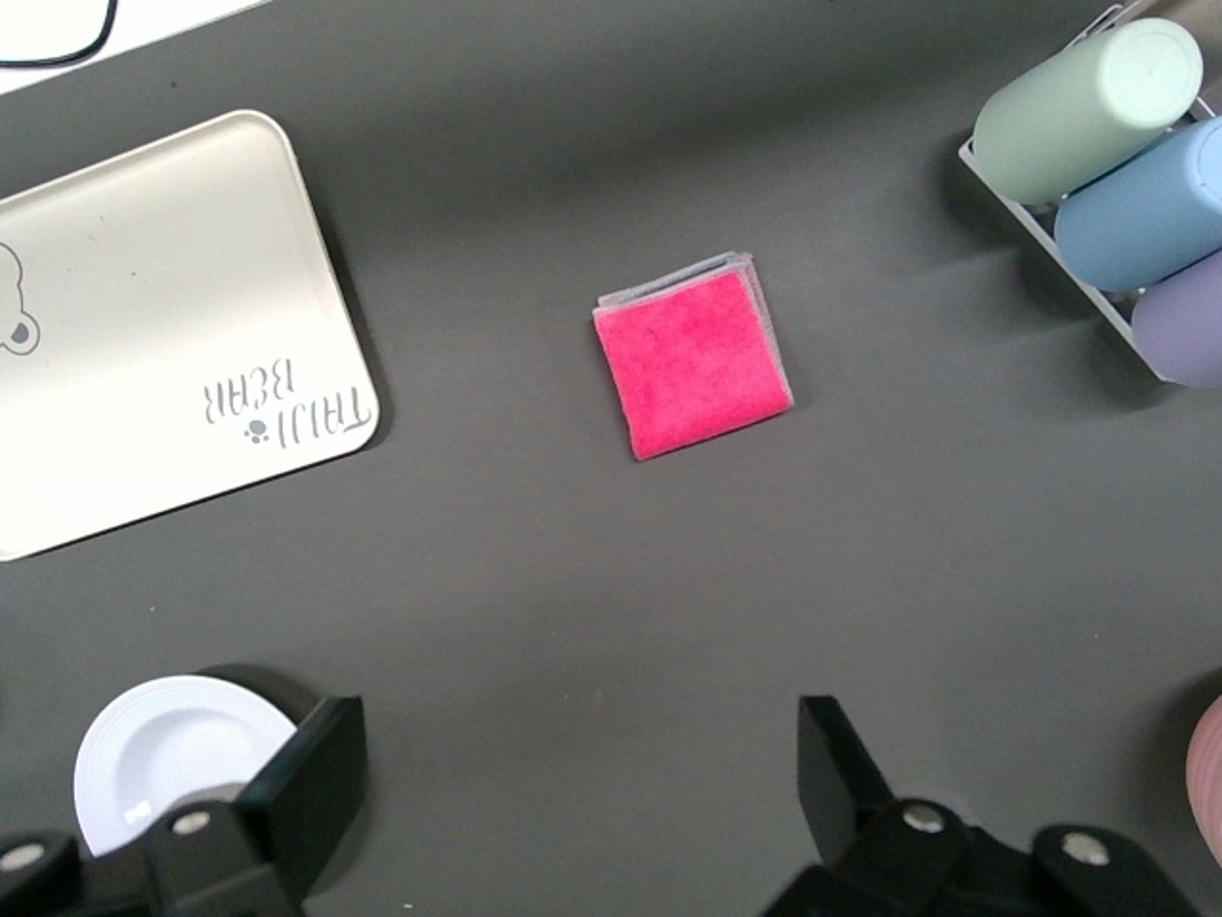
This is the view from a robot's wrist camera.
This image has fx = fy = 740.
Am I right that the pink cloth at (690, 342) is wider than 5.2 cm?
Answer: Yes
